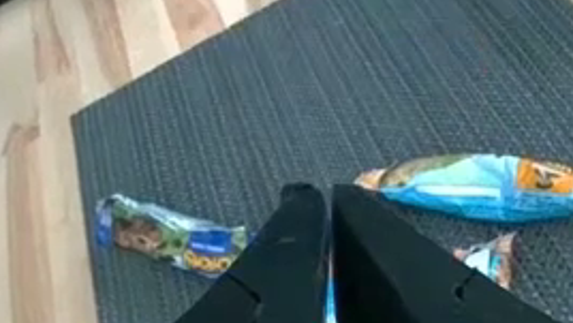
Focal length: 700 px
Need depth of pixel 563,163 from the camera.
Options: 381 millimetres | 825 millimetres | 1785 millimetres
381 millimetres
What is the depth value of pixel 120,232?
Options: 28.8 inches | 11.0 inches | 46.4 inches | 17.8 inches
17.8 inches
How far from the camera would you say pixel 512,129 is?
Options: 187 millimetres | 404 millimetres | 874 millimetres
404 millimetres
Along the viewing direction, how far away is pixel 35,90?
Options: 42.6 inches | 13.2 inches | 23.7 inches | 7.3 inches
23.7 inches
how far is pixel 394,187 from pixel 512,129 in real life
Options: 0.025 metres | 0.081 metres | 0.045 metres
0.081 metres
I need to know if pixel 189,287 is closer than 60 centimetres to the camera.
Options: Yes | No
Yes
